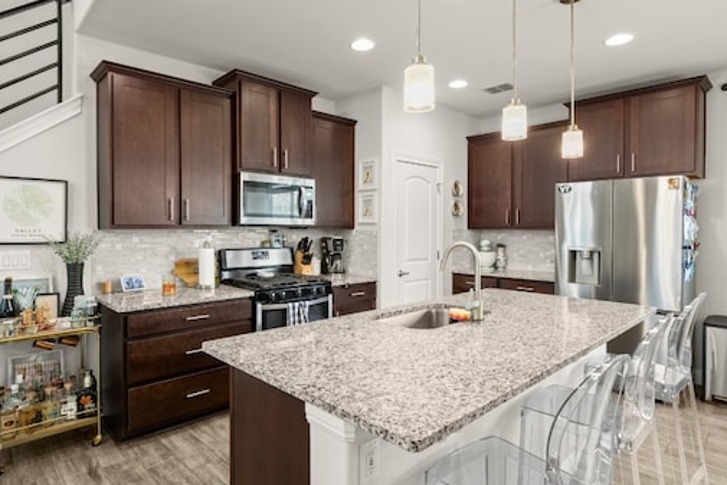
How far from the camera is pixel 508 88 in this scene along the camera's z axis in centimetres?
425

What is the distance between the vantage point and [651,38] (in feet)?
10.4

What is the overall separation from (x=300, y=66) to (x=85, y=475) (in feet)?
10.3

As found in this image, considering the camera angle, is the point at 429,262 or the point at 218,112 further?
the point at 429,262

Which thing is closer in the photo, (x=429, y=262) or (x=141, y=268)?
(x=141, y=268)

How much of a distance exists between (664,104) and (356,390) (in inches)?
161

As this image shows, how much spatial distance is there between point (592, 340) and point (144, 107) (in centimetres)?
298

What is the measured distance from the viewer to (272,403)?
1455 mm

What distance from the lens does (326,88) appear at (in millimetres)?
4176

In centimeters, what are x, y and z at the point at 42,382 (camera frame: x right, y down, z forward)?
(-212, 92, 278)

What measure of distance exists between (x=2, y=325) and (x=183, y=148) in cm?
157

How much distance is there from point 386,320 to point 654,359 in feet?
3.70

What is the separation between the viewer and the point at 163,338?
8.96ft

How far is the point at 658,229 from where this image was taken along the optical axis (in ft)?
12.0

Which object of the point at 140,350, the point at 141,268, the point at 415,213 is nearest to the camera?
the point at 140,350

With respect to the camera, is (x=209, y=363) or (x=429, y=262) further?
(x=429, y=262)

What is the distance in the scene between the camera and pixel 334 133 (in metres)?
4.26

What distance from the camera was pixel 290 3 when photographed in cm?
253

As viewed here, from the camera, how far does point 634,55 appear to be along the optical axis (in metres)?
3.49

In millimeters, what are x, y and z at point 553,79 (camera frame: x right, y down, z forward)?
(1706, -1481, 4066)

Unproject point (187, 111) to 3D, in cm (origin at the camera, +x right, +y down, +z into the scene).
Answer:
(-132, -98, 315)

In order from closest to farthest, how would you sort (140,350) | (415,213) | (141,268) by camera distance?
(140,350) < (141,268) < (415,213)

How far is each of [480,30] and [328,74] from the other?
4.39 ft
